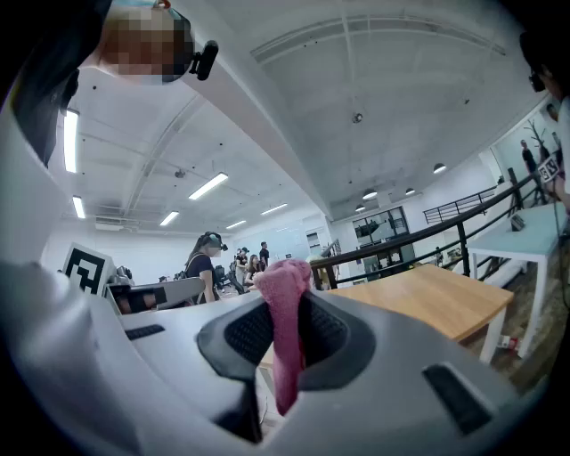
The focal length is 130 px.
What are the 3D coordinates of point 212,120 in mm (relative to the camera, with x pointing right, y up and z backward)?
(-1416, 1930, -1940)

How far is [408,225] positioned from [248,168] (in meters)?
7.066

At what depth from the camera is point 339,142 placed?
2.958 meters

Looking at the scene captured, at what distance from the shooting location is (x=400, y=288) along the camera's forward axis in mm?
651

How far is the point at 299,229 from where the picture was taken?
5.838m

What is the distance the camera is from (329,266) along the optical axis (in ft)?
3.872

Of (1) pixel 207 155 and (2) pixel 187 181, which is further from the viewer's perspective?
(2) pixel 187 181

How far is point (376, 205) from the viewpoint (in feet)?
18.682

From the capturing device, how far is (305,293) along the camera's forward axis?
94 millimetres

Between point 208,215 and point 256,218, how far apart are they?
223.9cm

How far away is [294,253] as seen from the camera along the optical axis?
5.635 m

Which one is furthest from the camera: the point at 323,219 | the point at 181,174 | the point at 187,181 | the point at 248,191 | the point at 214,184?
the point at 323,219

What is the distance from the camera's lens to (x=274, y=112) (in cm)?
198.9

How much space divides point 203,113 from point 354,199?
250.69 inches

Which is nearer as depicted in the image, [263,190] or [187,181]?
[187,181]

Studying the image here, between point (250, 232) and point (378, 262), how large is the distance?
22.198 feet

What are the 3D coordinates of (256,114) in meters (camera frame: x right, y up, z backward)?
(-0.240, 0.820, -0.826)
